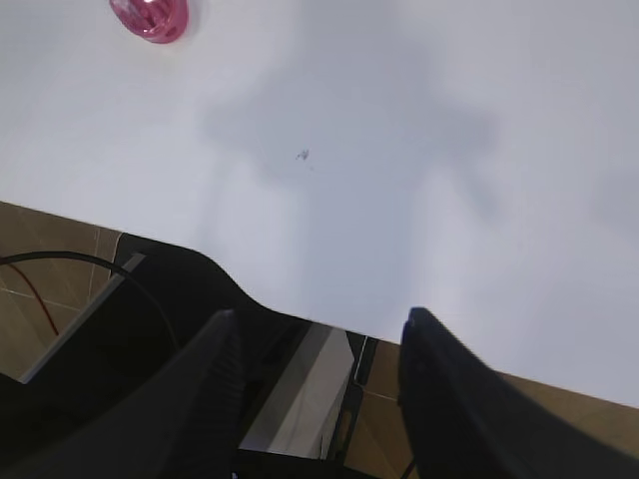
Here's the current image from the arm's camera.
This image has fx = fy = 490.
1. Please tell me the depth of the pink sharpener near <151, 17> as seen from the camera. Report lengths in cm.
The pink sharpener near <151, 17> sits 27.8 cm from the camera.
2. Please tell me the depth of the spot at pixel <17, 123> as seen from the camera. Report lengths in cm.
The spot at pixel <17, 123> sits 31.8 cm from the camera.
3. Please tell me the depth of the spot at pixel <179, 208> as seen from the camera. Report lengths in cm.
The spot at pixel <179, 208> sits 30.6 cm from the camera.
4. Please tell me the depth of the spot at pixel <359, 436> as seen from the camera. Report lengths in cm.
The spot at pixel <359, 436> sits 115.4 cm from the camera.
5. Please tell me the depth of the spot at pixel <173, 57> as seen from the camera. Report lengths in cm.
The spot at pixel <173, 57> sits 29.8 cm from the camera.
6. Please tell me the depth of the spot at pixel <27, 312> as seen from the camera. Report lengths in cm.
The spot at pixel <27, 312> sits 119.8 cm from the camera.
